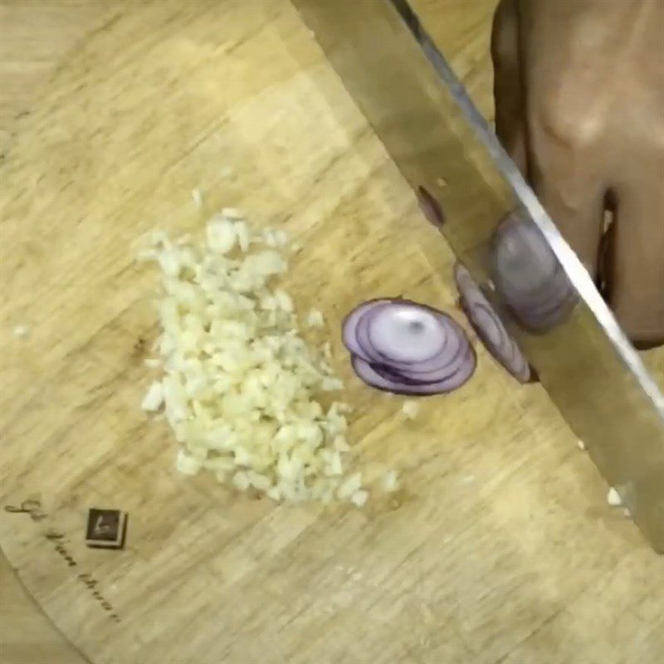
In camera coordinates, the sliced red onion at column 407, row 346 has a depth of 17.8 inches.
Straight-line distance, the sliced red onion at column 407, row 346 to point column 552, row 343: 1.6 inches.
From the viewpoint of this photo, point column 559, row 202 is 16.4 inches away.
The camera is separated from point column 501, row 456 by 17.7 inches.
